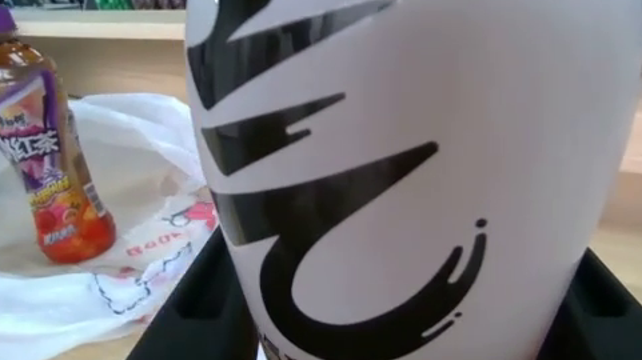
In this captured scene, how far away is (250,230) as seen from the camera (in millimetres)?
68

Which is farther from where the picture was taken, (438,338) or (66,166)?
(66,166)

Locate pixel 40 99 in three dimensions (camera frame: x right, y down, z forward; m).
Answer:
(-0.222, -0.064, 0.367)

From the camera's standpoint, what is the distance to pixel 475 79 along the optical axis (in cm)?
5.0

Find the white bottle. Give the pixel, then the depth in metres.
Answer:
[423, 176], 0.055 metres

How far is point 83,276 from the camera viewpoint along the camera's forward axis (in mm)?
354

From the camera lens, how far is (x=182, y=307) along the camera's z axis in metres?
0.083

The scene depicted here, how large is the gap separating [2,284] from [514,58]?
408 mm

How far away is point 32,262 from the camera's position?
16.78 inches

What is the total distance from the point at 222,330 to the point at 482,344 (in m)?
0.045

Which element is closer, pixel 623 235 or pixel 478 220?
pixel 478 220

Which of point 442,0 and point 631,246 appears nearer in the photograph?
point 442,0

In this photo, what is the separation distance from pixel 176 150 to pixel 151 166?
0.131ft

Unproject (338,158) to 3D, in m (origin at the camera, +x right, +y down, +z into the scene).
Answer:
(0.002, -0.003, 0.057)

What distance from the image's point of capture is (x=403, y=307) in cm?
6.5

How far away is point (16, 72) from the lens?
355 mm

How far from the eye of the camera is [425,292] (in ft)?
0.208

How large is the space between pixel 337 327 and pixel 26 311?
13.60 inches
